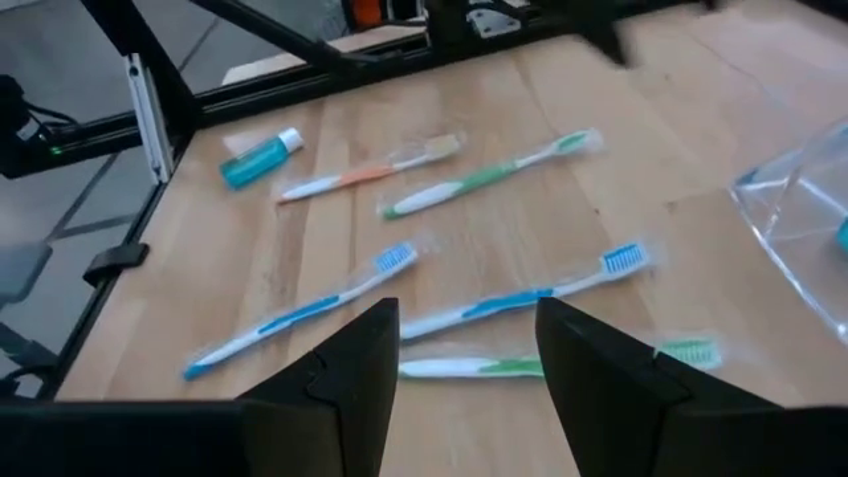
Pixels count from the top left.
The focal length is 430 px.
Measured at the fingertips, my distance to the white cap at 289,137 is 41.0 centimetres.
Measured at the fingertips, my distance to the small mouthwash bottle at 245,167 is 40.0 centimetres.
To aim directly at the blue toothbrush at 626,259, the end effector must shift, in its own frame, down.
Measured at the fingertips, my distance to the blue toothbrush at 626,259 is 19.9 centimetres.
